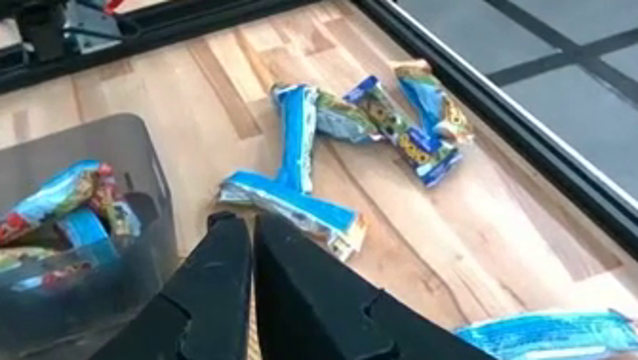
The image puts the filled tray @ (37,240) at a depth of 18.5 inches.
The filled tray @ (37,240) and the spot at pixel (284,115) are 9.6 inches apart.
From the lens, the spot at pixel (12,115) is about 24.8 inches away.
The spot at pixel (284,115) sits 22.6 inches from the camera.
